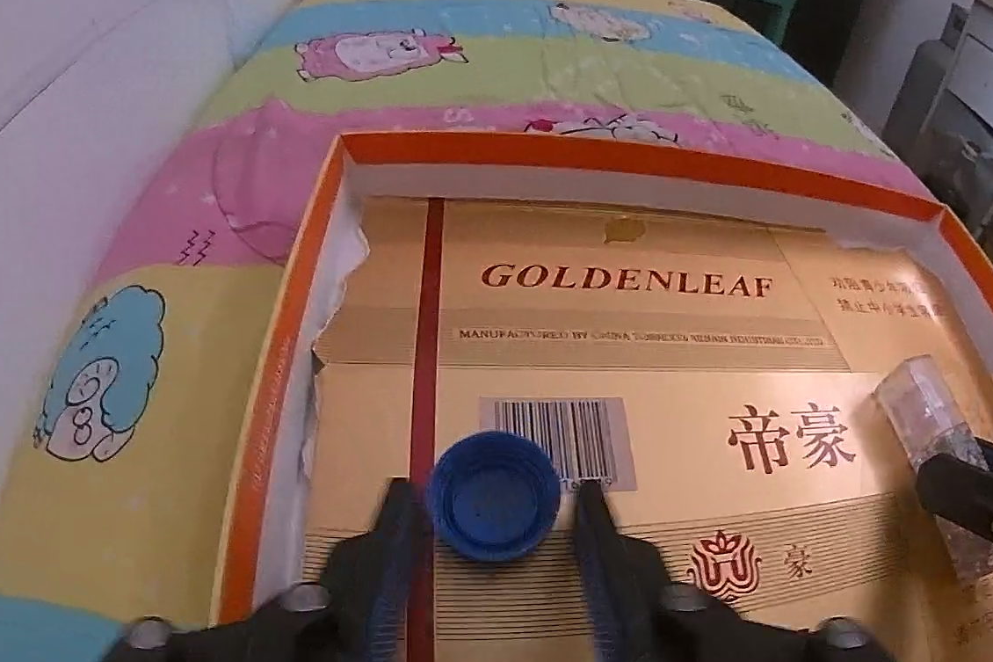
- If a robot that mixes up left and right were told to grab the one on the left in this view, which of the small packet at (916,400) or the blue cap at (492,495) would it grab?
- The small packet
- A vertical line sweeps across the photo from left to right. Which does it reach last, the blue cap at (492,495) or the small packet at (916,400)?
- The small packet
